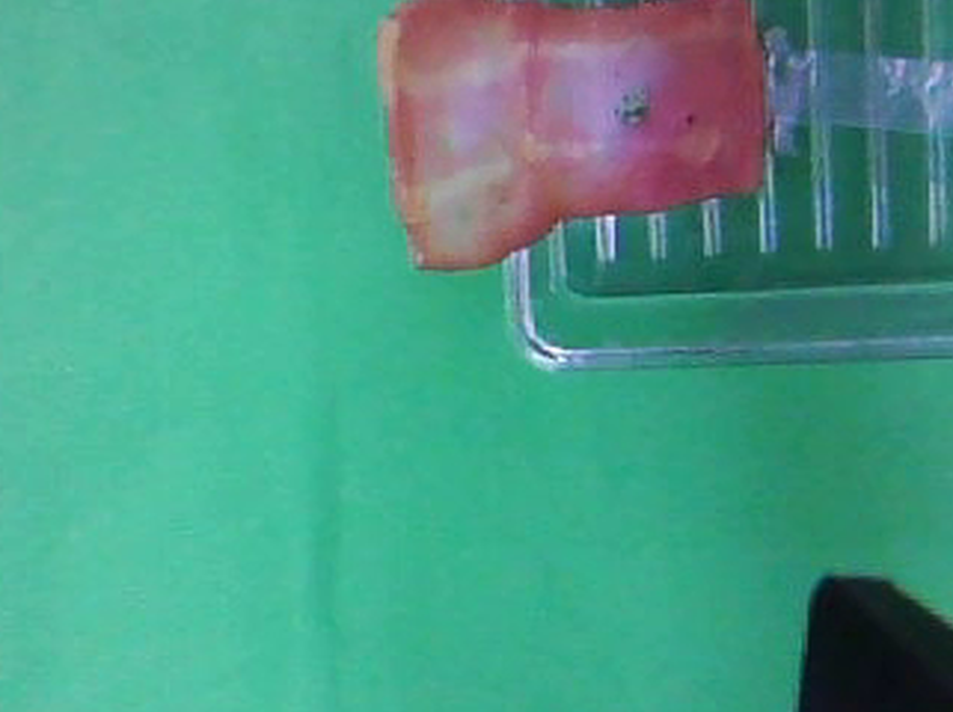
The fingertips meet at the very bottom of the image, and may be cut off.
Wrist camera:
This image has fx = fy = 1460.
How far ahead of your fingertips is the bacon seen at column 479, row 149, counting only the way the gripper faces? 0.129 m
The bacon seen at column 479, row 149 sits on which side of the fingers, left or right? Right
